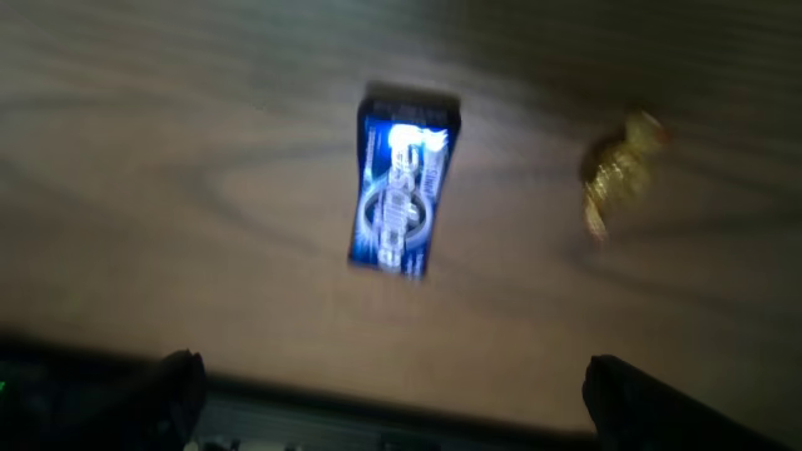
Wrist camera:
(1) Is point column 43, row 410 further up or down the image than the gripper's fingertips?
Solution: down
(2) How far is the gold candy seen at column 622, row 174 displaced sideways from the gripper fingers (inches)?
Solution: 3.6 in right
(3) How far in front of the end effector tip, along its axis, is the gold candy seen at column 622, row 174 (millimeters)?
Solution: 89 mm
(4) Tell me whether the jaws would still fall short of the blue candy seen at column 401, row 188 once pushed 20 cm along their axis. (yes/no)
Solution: no
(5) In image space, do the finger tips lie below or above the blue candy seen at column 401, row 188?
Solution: below
